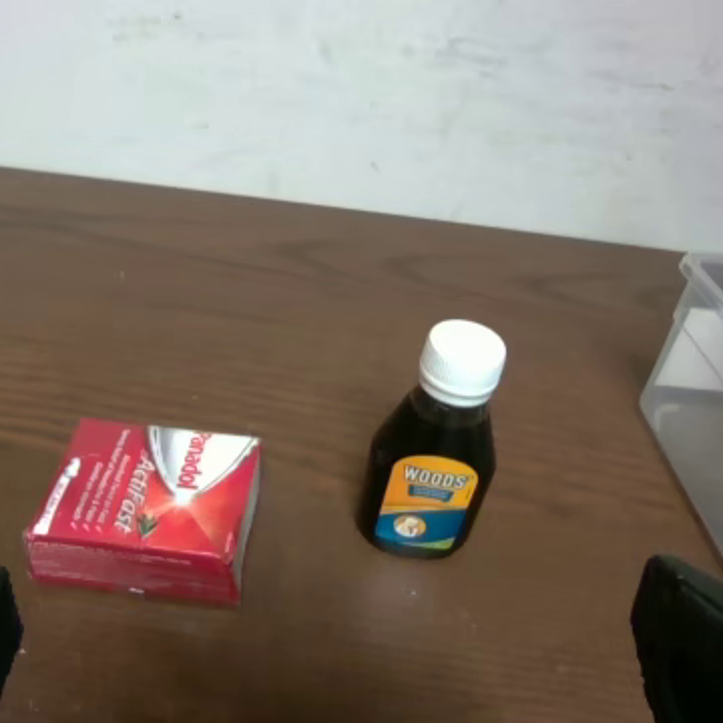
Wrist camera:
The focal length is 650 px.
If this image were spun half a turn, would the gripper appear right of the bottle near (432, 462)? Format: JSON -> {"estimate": "yes"}
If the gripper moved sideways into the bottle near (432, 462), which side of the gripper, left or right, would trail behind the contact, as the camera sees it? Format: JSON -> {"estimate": "left"}
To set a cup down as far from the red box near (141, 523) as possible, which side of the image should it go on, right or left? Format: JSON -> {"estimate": "right"}
